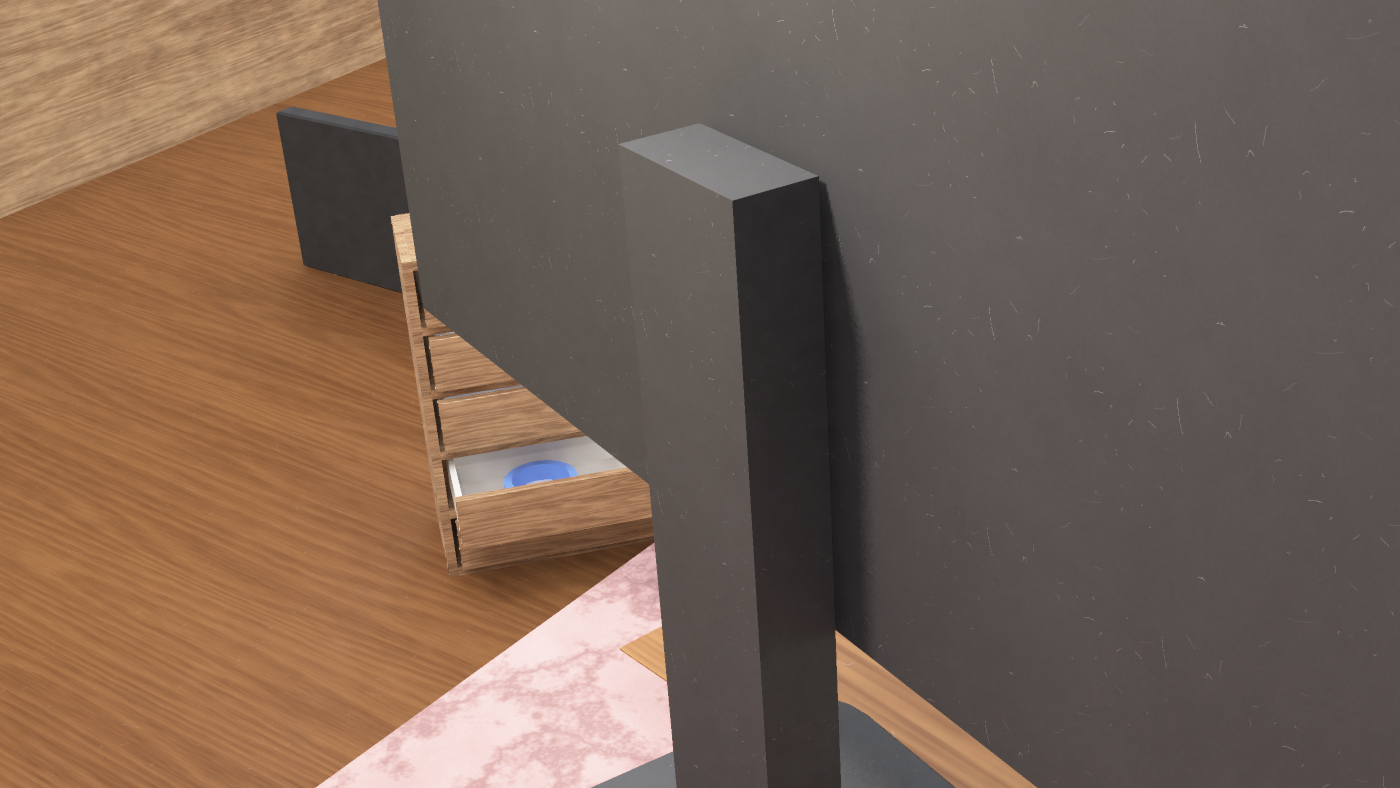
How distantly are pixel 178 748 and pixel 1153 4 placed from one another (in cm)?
192.2

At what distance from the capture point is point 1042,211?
36.0 cm

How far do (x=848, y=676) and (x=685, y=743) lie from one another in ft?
0.61

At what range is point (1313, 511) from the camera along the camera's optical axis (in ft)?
1.05

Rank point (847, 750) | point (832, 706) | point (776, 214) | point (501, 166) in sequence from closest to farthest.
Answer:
point (776, 214), point (832, 706), point (501, 166), point (847, 750)

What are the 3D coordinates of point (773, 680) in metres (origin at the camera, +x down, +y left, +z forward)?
(0.078, -0.020, 0.480)

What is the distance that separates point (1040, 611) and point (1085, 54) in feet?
0.43

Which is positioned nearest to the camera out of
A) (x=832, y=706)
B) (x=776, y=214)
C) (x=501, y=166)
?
(x=776, y=214)

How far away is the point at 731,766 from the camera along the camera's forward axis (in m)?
0.51

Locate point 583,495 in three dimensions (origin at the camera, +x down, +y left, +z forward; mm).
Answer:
(128, 147, 2205)

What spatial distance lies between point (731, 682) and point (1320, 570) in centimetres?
20.8

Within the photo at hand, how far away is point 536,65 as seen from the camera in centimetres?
54.9

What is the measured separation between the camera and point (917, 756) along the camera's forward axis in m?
0.65

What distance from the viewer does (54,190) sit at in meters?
3.83

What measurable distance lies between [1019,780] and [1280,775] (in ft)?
1.01

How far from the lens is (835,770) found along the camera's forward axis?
0.51m

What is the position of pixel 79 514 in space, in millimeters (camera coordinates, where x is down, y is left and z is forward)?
(176, 905, 2555)

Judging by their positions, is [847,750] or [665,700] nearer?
[847,750]

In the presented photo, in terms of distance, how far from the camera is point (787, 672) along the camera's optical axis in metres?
0.48

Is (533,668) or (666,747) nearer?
(666,747)

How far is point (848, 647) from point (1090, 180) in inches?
16.21

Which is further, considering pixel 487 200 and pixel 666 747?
pixel 666 747

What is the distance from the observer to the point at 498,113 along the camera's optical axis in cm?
58.6
